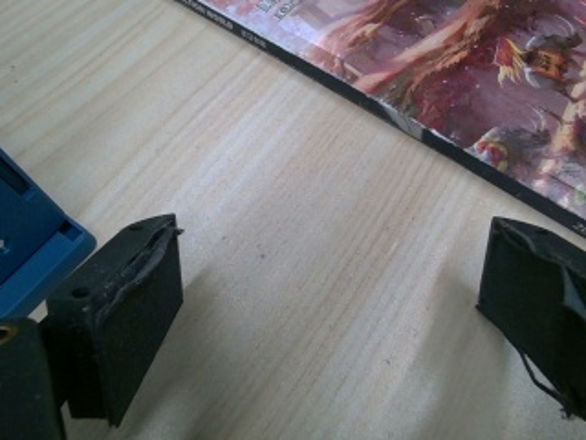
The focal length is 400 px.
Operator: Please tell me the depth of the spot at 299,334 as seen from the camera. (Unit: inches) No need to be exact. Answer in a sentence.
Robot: The spot at 299,334 lies at roughly 4 inches from the camera.
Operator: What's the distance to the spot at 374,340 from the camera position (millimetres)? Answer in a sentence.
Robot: The spot at 374,340 appears at a camera distance of 97 millimetres.
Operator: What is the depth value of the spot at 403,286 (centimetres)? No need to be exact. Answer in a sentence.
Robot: Looking through the camera, the spot at 403,286 is about 10 centimetres away.
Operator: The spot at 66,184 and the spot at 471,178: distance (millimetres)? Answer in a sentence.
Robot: As the crow flies, the spot at 66,184 to the spot at 471,178 is 123 millimetres.
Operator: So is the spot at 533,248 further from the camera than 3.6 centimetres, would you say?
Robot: yes
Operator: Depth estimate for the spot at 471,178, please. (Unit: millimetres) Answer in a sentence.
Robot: The distance between the lens and the spot at 471,178 is 120 millimetres.
